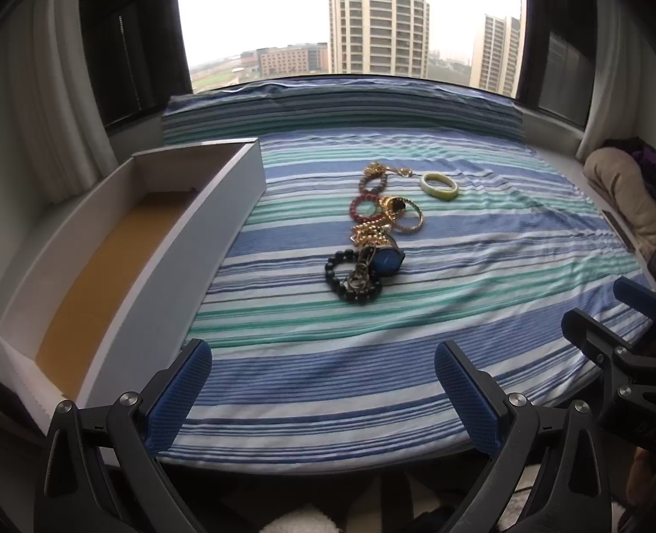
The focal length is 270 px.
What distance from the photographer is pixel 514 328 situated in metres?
0.265

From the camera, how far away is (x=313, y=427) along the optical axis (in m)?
0.211

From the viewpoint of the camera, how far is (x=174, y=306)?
248 millimetres

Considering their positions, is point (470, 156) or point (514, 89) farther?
point (514, 89)

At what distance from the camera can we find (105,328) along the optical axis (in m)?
0.265

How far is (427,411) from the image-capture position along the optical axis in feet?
0.707

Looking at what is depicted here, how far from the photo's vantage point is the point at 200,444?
0.624 ft

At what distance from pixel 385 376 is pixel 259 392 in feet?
0.403

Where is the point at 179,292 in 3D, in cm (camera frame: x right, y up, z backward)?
(-16.0, -2.8, -25.6)

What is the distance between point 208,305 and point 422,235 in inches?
12.17

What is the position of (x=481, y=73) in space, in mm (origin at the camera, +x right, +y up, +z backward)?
(591, 729, -690)

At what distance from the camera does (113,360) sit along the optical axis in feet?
0.518

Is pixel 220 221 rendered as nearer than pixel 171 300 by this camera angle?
No

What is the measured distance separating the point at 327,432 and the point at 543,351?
0.893 ft

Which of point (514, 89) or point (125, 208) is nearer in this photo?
point (125, 208)

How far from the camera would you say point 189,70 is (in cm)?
61.7

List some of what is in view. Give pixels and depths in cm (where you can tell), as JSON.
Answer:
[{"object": "long white box", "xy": [159, 256], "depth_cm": 22.1}, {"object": "striped bed", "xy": [475, 282], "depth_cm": 31.4}, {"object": "pale green bangle", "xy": [439, 185]}, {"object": "beige cushion", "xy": [627, 192]}, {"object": "red bead bracelet", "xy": [363, 207]}, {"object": "black bead bracelet", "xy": [352, 278]}]

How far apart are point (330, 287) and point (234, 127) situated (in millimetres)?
586
